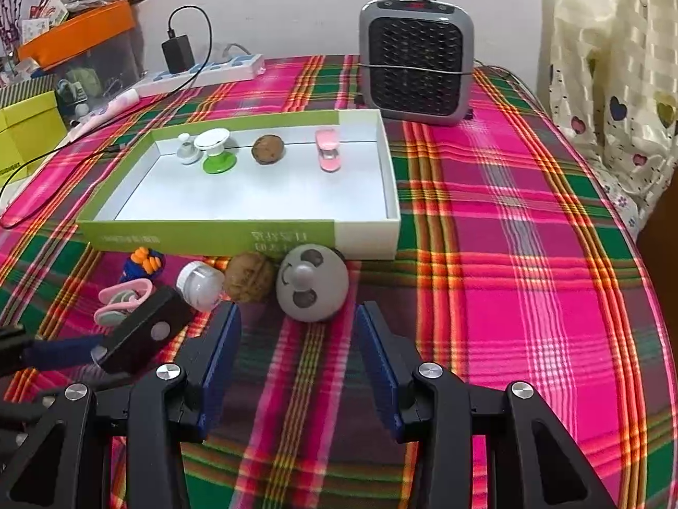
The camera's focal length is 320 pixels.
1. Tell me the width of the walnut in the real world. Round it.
The estimated width of the walnut is 0.03 m.
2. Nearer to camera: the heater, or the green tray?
In the comparison between the heater and the green tray, the closer to the camera is the green tray.
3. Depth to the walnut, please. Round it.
The distance from the camera to the walnut is 0.18 m.
